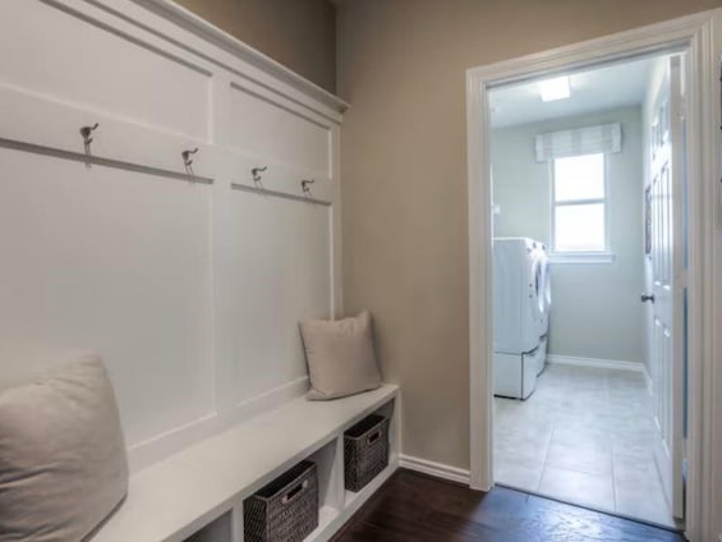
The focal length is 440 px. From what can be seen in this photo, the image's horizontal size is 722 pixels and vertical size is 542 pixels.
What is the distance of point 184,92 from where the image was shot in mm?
1666

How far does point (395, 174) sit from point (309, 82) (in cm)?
66

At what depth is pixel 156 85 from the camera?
5.15 feet

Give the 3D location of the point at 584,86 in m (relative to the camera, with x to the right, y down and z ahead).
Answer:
(1.94, -1.60, 3.83)

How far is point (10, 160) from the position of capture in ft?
3.87

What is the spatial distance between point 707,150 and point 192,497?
2207 mm

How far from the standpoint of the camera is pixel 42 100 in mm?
1238

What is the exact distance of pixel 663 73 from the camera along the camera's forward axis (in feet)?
8.04

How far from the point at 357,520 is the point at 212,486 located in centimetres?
83

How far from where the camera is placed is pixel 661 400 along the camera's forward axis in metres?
2.42

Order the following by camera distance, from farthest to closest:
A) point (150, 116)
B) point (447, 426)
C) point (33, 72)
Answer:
point (447, 426) > point (150, 116) > point (33, 72)

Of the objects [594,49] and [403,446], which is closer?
[594,49]

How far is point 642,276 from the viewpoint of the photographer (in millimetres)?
4390

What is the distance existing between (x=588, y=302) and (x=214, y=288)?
4174 mm

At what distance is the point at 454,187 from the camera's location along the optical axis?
224cm

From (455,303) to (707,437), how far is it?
1.13 metres

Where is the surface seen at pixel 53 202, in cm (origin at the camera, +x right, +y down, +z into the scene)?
(-90, -20, 127)

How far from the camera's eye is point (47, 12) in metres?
1.26

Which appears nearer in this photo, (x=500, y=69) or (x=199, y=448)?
(x=199, y=448)

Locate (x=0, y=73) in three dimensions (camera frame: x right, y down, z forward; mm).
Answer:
(-966, -529, 1161)

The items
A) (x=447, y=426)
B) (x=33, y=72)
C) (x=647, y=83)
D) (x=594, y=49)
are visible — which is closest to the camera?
(x=33, y=72)

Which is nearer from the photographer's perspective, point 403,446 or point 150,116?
point 150,116

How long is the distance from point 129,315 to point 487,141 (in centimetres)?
177
